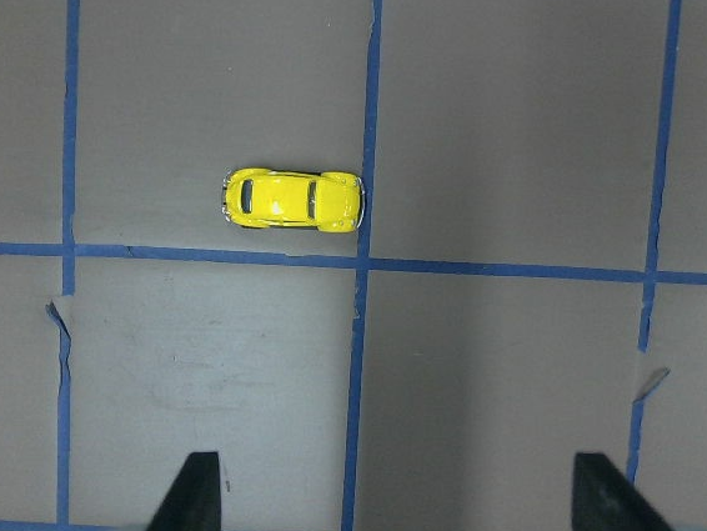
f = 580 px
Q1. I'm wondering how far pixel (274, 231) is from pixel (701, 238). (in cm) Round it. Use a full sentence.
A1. A string stretched from pixel (701, 238) to pixel (274, 231) would measure 36 cm.

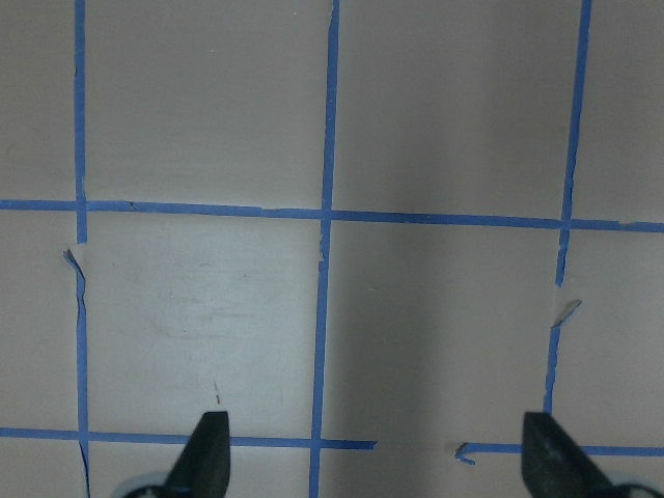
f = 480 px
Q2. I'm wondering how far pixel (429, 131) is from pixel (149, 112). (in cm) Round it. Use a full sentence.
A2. A string stretched from pixel (149, 112) to pixel (429, 131) would measure 27 cm.

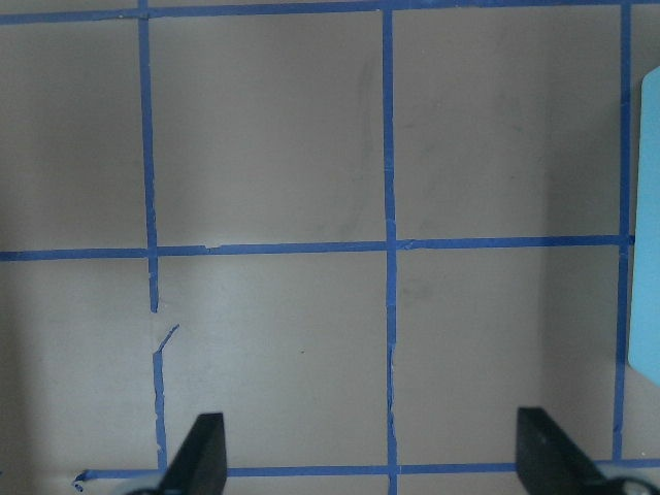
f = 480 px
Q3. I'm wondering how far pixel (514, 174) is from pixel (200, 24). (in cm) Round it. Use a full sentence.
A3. A string stretched from pixel (200, 24) to pixel (514, 174) would measure 35 cm.

